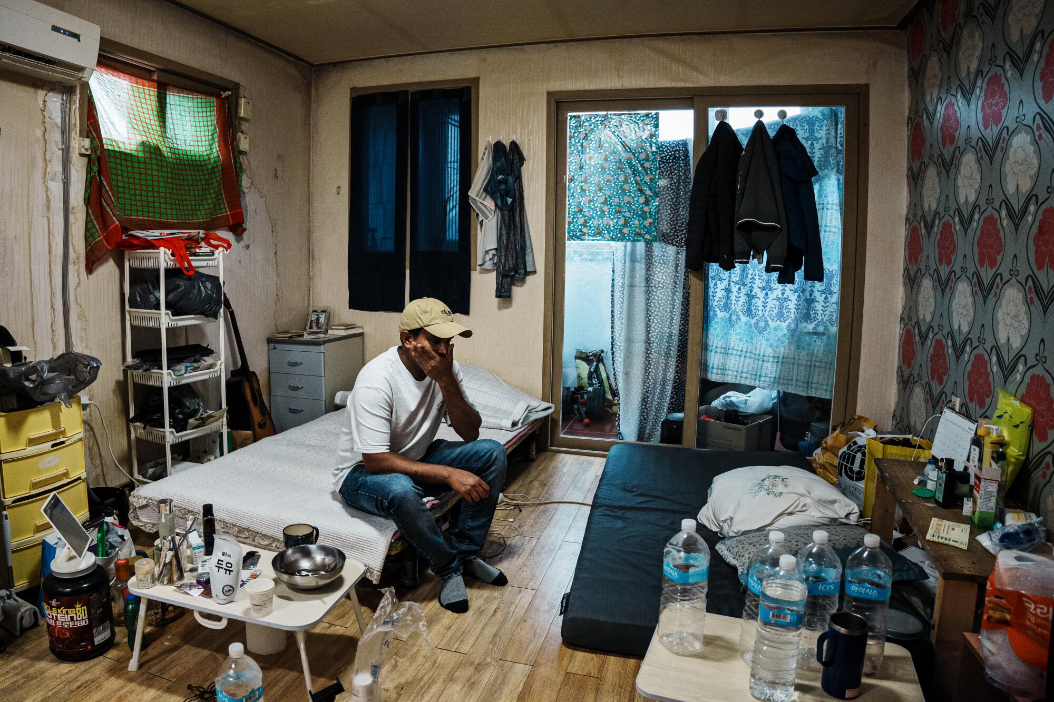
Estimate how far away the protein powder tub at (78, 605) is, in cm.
211.7
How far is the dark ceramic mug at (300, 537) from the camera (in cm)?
221.1
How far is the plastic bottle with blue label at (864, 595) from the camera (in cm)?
160.2
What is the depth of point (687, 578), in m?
1.596
